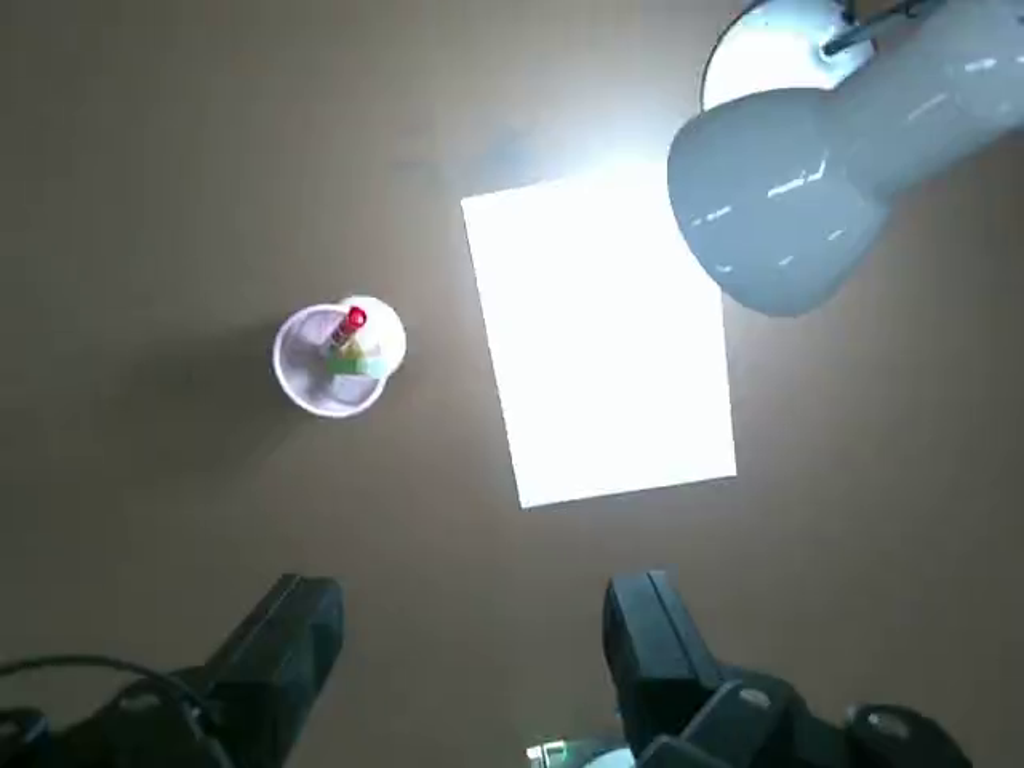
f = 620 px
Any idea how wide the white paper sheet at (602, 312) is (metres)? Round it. Best guess: 0.21m.
